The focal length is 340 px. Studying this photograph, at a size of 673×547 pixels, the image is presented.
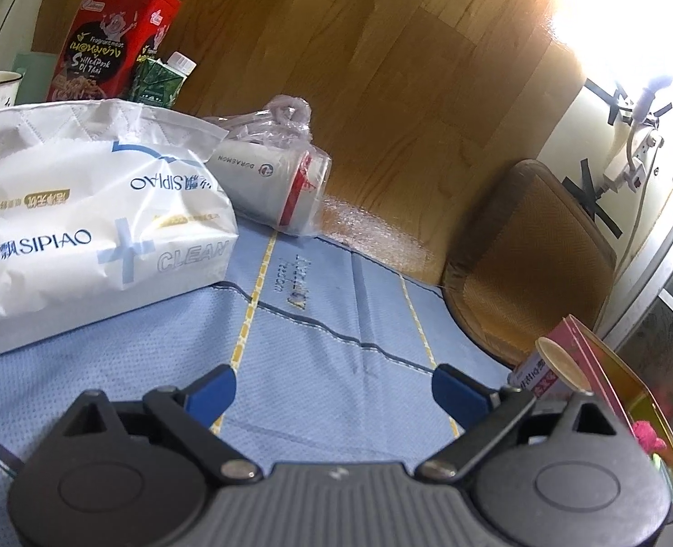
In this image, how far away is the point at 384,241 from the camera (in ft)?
1.434

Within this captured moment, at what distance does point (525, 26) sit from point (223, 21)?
1.265ft

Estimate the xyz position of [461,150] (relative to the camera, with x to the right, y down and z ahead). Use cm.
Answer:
(16.7, -16.6, 41.3)

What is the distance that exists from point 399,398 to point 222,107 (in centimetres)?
36.8

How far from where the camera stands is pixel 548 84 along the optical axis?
355 mm

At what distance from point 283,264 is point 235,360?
0.128 meters

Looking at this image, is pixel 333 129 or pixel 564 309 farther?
pixel 564 309

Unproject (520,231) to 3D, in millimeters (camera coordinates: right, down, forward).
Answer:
(269, -65, 440)

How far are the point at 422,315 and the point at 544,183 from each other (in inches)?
11.50

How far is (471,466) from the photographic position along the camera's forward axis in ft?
0.195

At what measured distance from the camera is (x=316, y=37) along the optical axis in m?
0.326

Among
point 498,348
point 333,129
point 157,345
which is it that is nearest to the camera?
point 157,345

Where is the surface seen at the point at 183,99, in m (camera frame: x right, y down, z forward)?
(-0.187, -0.216, 0.347)

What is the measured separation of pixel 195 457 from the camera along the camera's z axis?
6.2 centimetres

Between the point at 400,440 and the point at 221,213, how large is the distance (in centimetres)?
16.8

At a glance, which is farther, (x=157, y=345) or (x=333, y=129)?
(x=333, y=129)

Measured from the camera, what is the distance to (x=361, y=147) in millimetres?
404

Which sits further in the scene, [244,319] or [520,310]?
[520,310]

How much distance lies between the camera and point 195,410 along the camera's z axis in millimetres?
95

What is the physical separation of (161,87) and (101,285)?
0.697ft

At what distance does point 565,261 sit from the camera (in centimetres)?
46.2

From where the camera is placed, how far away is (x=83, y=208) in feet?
0.397

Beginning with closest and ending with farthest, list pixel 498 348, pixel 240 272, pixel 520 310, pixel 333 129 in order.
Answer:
pixel 240 272 → pixel 498 348 → pixel 333 129 → pixel 520 310
